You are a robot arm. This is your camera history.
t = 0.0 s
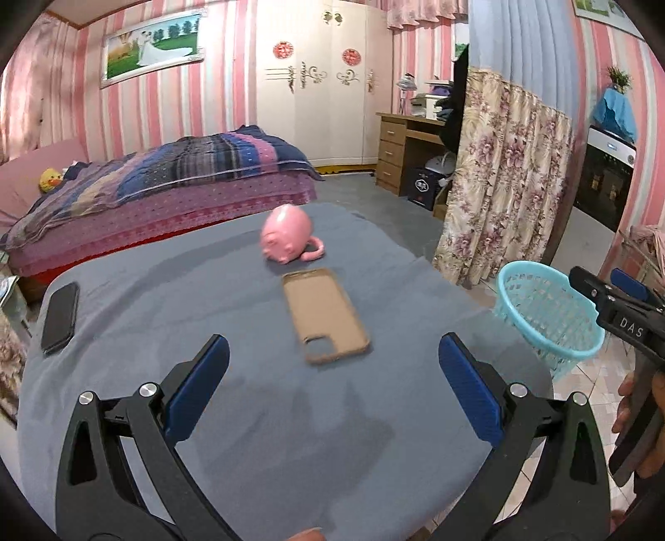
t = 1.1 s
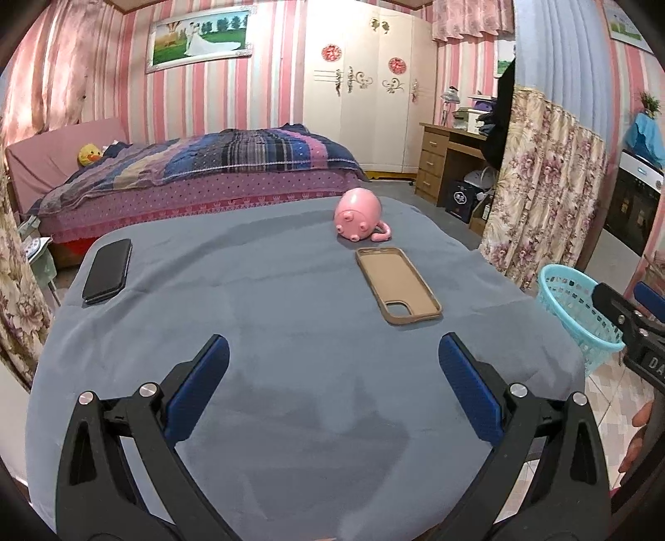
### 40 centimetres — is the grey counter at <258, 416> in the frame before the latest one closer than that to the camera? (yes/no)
yes

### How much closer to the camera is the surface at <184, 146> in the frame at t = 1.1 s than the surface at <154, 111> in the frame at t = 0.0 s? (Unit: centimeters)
56.5 centimetres

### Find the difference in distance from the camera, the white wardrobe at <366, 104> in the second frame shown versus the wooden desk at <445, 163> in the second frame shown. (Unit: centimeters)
approx. 37.5 centimetres

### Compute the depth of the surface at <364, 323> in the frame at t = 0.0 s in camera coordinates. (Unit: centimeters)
approx. 30.3 centimetres

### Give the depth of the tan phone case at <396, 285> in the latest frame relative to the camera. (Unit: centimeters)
approx. 32.9 centimetres

